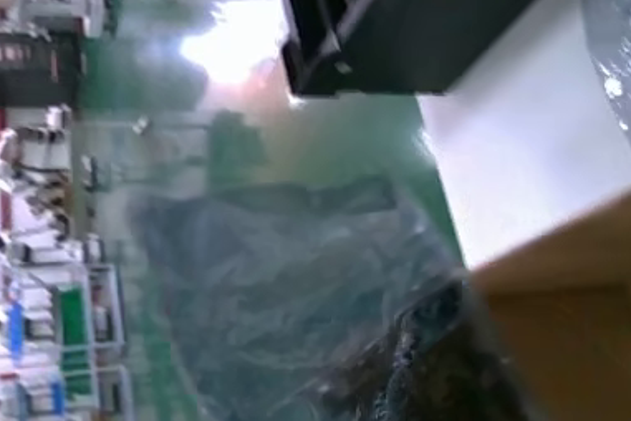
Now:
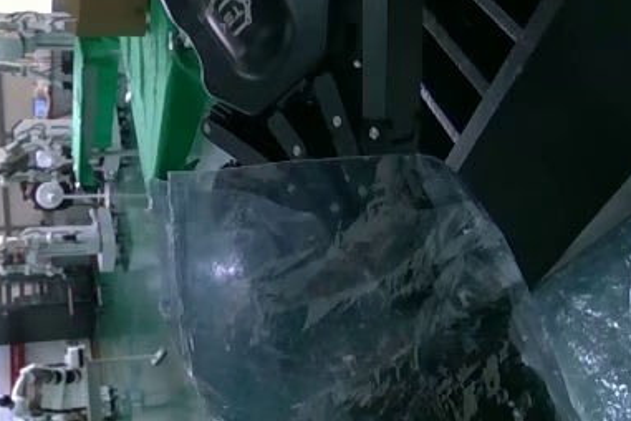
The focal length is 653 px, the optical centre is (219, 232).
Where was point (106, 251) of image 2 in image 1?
[94, 14]
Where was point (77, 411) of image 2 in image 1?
[58, 172]
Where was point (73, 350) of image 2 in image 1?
[56, 112]
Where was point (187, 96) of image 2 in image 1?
out of view
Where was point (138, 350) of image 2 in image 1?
[121, 119]
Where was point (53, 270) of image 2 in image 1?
[37, 31]
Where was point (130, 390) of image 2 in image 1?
[110, 161]
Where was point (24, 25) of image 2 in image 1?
out of view
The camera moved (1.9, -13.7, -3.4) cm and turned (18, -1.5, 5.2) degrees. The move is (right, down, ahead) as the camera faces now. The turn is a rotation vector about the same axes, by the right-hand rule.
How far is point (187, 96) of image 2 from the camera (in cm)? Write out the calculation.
Match in image 1: out of view, so can't triangulate
Estimated depth ≈ 182.8 cm
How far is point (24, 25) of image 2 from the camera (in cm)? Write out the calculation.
Match in image 1: out of view, so can't triangulate
Estimated depth ≈ 538.2 cm
